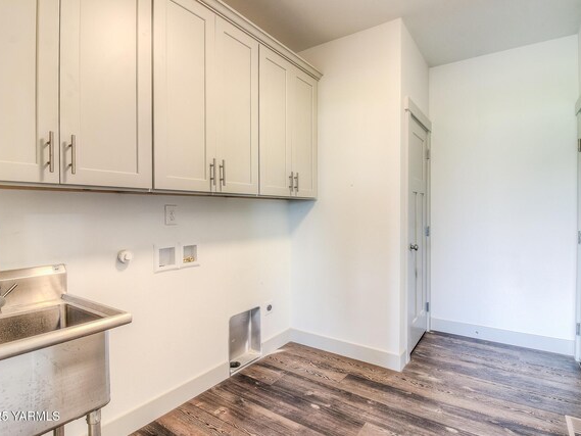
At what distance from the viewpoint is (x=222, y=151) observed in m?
2.00

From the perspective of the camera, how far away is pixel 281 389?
7.59 ft

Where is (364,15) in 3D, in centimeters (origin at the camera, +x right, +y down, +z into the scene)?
(56, -153, 249)

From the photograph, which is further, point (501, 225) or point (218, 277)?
point (501, 225)

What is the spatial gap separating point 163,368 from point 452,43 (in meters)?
3.42

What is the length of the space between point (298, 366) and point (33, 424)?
6.16 feet

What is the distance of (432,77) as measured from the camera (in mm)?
3394

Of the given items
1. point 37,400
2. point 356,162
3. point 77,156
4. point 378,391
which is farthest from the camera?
point 356,162

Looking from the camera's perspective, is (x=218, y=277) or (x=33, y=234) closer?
(x=33, y=234)

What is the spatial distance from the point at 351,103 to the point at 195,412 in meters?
2.53

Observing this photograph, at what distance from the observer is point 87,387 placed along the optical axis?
121 centimetres

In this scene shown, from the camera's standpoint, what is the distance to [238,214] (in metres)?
2.58

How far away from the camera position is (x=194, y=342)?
2.24m

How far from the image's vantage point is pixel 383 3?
7.68 ft

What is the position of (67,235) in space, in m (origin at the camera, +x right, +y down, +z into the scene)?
(-1.09, 0.08, 1.64)

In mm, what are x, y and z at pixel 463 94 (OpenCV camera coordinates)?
(1703, -1219, 3225)

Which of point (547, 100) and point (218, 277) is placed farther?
point (547, 100)

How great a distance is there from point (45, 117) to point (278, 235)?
1992mm

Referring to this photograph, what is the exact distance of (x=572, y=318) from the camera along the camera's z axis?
2.77 m

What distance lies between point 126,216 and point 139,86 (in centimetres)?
72

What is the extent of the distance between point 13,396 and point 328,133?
256 cm

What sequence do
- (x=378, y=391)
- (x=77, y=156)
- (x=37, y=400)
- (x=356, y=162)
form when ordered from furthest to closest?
(x=356, y=162) → (x=378, y=391) → (x=77, y=156) → (x=37, y=400)

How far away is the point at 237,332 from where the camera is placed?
2697 mm
